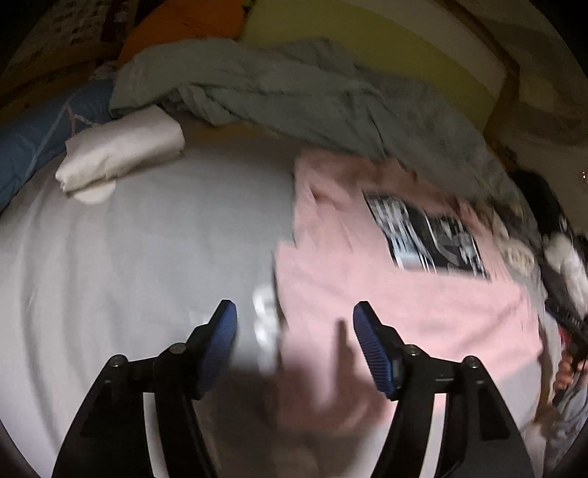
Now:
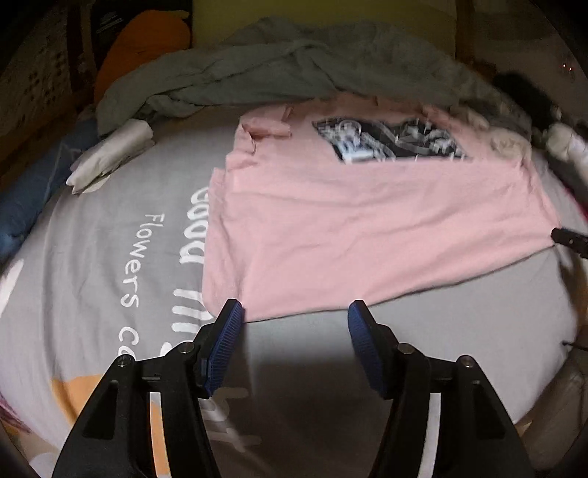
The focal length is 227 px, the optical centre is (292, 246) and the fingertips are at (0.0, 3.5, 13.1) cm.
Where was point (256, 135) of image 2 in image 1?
[317, 196]
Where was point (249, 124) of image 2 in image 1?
[314, 184]
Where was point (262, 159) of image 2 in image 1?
[326, 236]
